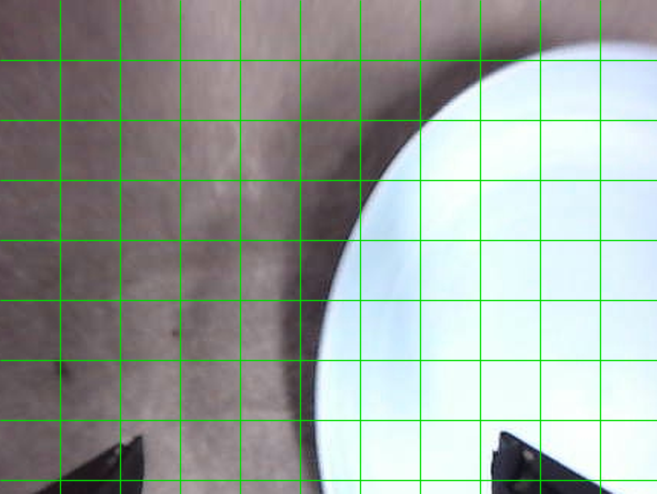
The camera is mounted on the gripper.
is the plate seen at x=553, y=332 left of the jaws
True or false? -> false
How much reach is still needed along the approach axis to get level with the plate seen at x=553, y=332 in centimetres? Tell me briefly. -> That'd be 8.3 cm.
